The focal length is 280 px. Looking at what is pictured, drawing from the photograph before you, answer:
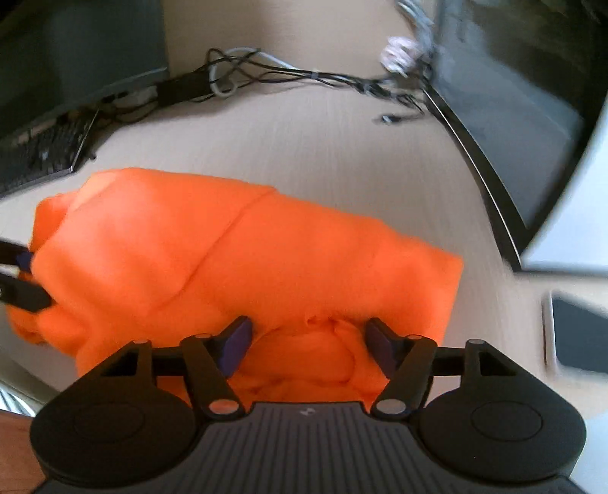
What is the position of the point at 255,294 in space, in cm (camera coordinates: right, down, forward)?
(-2.6, 1.8, 14.4)

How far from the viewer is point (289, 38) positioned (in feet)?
1.333

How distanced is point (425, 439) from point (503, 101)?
0.304 metres

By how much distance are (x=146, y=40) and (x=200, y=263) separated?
13.65 inches

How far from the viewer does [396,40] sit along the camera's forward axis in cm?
37.9

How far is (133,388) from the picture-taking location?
0.184 feet

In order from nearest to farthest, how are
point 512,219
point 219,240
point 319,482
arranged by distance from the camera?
point 319,482
point 219,240
point 512,219

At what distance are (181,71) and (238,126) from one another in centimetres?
27.8

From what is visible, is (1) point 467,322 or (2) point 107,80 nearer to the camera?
(1) point 467,322

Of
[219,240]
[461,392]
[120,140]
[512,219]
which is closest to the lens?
[461,392]

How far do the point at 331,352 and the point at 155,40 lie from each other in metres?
0.409

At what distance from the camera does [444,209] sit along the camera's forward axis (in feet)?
0.824

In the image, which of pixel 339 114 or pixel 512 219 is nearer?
pixel 512 219

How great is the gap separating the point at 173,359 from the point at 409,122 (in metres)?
0.409

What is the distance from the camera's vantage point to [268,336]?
0.130 meters

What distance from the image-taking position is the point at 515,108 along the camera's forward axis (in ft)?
0.595

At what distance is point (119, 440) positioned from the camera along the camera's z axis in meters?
0.039

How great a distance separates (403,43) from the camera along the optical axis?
0.372 m

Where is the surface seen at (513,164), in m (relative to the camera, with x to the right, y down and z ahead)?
(0.187, -0.086, 0.194)

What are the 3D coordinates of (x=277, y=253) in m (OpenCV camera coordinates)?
(-0.015, -0.003, 0.148)

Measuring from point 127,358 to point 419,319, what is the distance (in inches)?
4.89

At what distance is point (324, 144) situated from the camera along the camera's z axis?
1.040 ft

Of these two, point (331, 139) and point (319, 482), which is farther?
point (331, 139)
